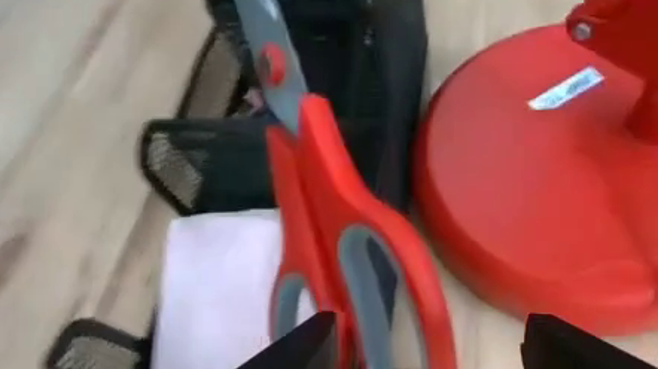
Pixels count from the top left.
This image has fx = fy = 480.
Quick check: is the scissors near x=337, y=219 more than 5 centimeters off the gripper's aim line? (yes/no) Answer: no
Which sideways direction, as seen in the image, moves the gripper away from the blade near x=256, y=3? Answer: right
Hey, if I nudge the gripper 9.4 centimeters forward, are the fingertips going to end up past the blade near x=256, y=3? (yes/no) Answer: yes
